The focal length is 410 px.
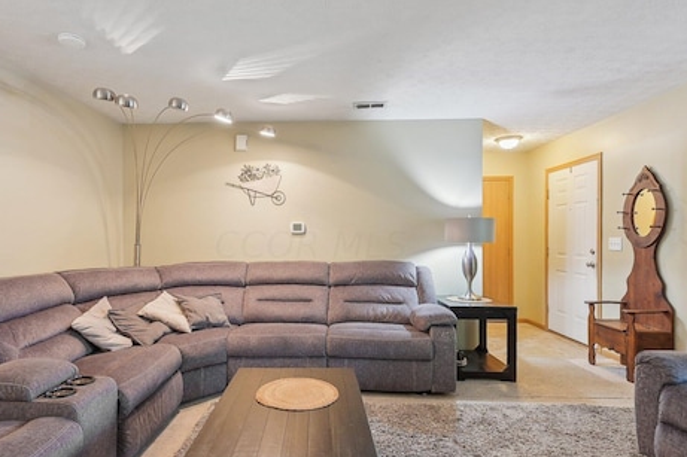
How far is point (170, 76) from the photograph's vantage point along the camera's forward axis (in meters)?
3.02

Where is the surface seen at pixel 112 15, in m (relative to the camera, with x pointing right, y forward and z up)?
(-1.27, 2.17, 1.16)

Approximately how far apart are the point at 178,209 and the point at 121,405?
2.58m

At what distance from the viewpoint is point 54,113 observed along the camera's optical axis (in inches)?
125

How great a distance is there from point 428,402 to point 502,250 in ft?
11.4

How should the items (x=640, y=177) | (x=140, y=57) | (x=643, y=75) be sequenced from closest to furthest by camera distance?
(x=140, y=57) → (x=643, y=75) → (x=640, y=177)

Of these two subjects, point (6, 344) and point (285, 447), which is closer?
point (285, 447)

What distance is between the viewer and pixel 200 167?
423cm

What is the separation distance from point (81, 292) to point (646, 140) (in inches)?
194

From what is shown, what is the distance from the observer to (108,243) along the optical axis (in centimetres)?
395

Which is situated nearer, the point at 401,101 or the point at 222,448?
the point at 222,448

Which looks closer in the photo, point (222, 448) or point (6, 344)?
point (222, 448)

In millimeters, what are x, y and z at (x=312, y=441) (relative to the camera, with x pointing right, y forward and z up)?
(-125, 1525, -816)

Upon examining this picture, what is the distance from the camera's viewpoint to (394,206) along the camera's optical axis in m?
4.33

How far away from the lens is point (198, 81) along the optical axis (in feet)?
10.2

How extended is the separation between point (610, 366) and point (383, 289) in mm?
2249

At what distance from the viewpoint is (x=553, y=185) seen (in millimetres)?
5386

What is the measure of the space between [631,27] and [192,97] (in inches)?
122

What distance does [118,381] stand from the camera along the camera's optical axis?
2024mm

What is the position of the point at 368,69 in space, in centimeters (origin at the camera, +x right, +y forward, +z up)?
(16, 300, 114)

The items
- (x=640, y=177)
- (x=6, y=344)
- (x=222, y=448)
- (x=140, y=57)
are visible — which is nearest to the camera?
(x=222, y=448)

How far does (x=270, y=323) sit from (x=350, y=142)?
2060mm

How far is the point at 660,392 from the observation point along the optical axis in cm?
216
